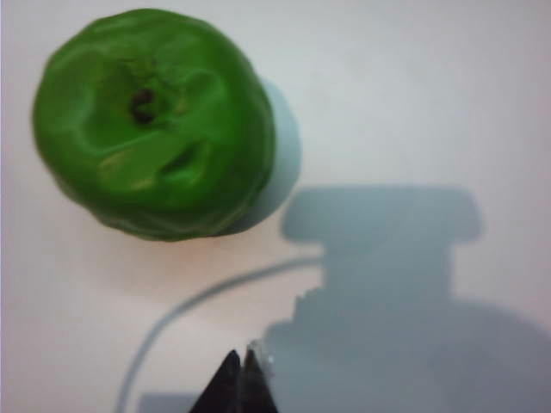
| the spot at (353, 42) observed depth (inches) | 7.6 |
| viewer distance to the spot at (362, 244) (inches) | 7.0 |
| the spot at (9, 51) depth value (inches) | 7.7 |
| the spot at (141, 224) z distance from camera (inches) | 4.8 |
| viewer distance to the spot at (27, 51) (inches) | 7.7 |
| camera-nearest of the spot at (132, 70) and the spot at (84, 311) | spot at (132, 70) |
